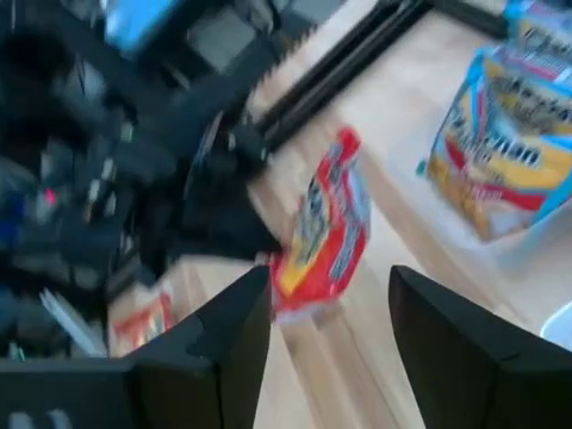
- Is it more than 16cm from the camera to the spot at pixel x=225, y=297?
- no
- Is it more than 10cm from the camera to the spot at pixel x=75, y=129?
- yes
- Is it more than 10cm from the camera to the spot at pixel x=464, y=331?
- no
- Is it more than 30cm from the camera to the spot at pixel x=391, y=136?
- yes
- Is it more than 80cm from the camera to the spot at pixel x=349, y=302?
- no
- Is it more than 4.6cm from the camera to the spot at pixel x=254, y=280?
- yes
